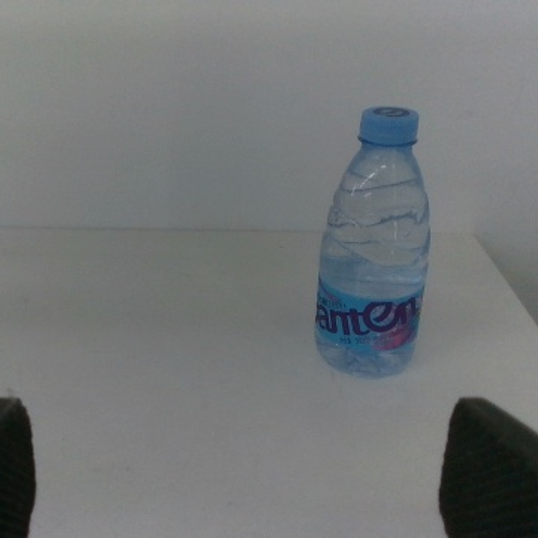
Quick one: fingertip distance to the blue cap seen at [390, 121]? Approx. 0.299 m.
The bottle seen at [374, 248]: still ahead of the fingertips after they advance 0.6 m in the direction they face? No.
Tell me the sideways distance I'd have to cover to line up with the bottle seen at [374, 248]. Right 0.094 m.
